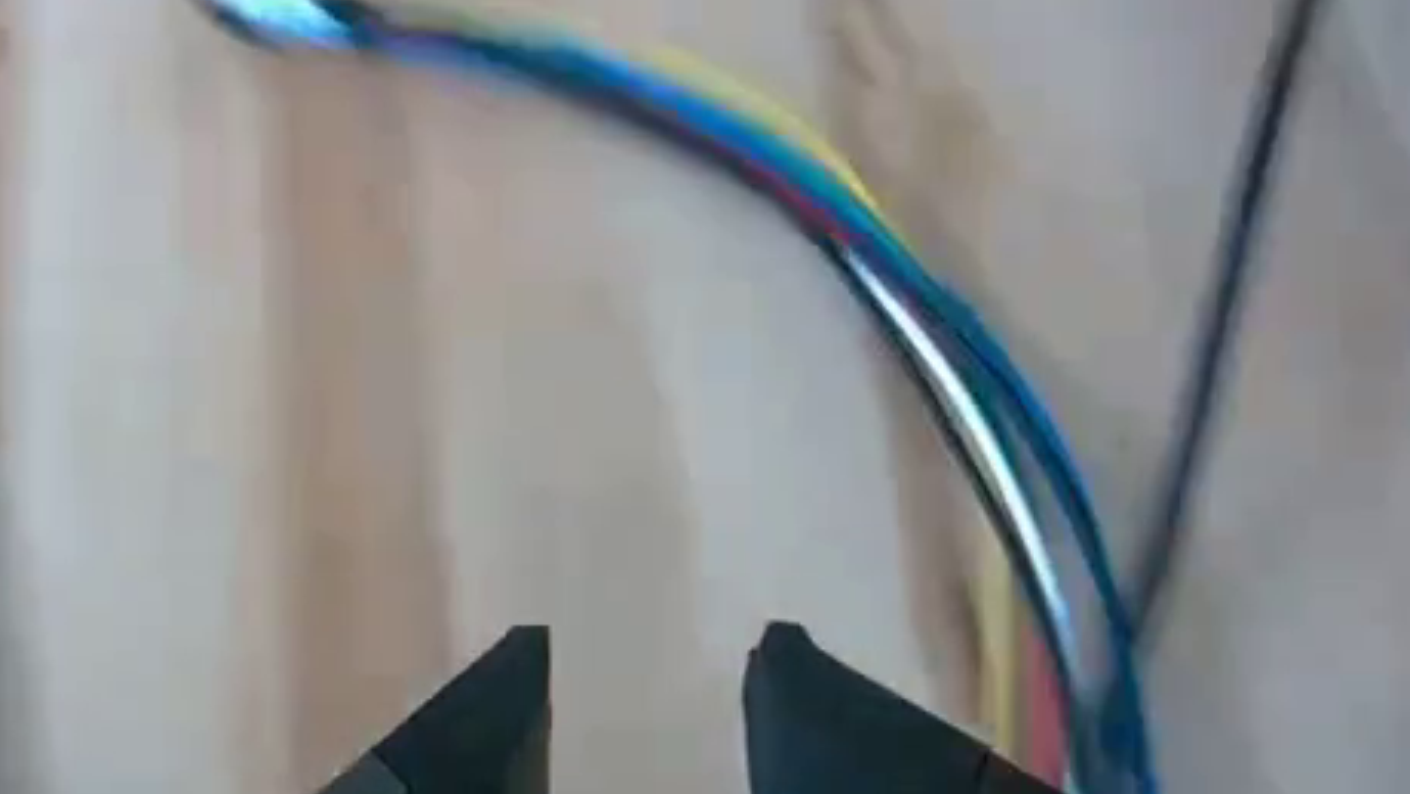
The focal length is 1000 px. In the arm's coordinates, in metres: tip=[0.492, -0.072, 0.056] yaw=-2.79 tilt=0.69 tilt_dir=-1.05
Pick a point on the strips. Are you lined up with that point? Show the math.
Strips: pixel (899, 301)
Where the gripper would land if lowered straight down: (676, 727)
Gap right in the image ≈ 0.044 m
Gap up in the image ≈ 0.073 m
Image right, in the arm's axes = (cos(yaw), sin(yaw)) = (cos(-2.79), sin(-2.79)) = (-0.939, -0.344)
Image up, in the arm's axes = (-sin(yaw), cos(yaw)) = (0.344, -0.939)
Move = gap right × image right + gap up × image up = 0.044 × (-0.939, -0.344) + 0.073 × (0.344, -0.939) = (-0.016, -0.084) m
Target = tip + move = (0.492, -0.072) + (-0.016, -0.084) = (0.476, -0.156) m
Length of the move = √((-0.016)² + (-0.084)²) = 0.086 m
Lined up (within 0.02 m)? 0.086 ≥ 0.02, so no
